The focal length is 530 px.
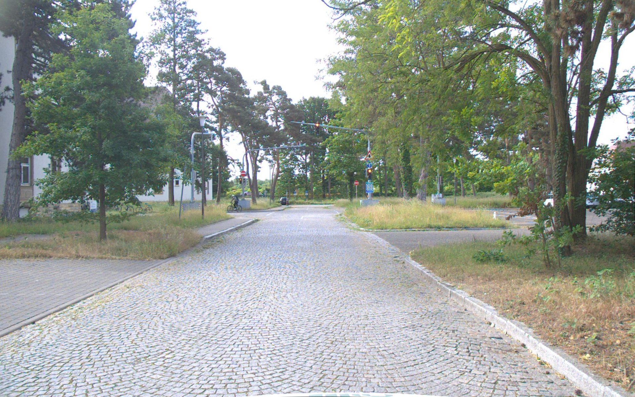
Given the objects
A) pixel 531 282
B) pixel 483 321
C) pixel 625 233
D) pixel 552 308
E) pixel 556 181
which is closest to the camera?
pixel 552 308

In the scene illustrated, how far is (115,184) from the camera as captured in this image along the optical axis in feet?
51.7

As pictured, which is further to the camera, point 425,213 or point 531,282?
point 425,213

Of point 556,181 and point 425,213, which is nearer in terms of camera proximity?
point 556,181

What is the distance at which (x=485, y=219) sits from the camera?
81.6ft

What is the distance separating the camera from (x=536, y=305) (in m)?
6.48

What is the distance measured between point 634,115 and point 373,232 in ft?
37.3

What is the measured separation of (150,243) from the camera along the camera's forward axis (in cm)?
1509

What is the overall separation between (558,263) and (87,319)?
7.94m

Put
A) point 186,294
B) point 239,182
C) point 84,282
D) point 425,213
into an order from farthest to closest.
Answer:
point 239,182 > point 425,213 > point 84,282 > point 186,294

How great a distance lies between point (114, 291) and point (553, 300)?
7.23m

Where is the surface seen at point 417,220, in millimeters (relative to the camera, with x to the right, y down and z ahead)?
(4395, 1109, 24774)

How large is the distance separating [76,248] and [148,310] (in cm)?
813

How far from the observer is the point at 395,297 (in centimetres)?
816

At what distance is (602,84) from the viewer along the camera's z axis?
13070 millimetres

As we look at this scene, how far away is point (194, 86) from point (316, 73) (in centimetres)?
4438

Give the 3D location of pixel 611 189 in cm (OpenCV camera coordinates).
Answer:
(582, -11, 1074)

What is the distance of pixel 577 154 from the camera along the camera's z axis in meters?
12.0

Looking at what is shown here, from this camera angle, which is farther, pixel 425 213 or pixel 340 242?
pixel 425 213

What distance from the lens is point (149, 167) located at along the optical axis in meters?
18.3

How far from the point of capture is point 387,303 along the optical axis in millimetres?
7724

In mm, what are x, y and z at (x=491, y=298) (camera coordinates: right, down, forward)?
(2341, 1362, 7394)

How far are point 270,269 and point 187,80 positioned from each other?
170ft
